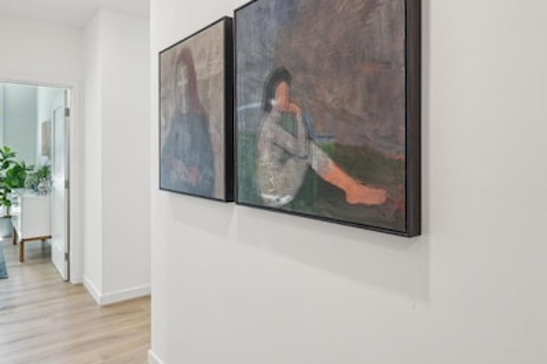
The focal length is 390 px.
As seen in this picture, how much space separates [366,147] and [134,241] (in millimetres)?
2943

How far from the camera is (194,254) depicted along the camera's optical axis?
1.97m

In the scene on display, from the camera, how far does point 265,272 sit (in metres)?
1.52

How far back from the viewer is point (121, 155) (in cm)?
339

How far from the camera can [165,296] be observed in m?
2.26

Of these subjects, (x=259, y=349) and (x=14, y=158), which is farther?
(x=14, y=158)

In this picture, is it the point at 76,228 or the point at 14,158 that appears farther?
the point at 14,158

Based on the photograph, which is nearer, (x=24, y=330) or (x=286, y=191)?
(x=286, y=191)

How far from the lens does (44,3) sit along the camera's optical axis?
3008mm

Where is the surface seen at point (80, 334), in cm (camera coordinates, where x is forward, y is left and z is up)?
(277, 142, -111)

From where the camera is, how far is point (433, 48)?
0.98 metres

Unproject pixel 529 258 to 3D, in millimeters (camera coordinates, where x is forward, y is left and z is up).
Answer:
(857, -508, -152)

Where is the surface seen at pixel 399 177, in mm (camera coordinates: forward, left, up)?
(1009, -305, 13)

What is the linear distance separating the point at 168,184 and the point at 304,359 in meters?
1.15

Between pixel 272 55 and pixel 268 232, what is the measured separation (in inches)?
25.7

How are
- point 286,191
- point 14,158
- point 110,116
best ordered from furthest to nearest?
point 14,158 → point 110,116 → point 286,191

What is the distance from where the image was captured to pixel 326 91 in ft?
3.83

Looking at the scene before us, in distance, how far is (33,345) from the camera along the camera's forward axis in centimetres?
258

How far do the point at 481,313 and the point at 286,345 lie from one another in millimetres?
717

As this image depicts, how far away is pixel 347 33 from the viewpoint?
1.10m

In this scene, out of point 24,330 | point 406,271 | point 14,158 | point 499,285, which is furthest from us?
point 14,158

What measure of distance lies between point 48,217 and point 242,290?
13.6 ft

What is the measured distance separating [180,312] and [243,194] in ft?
3.11
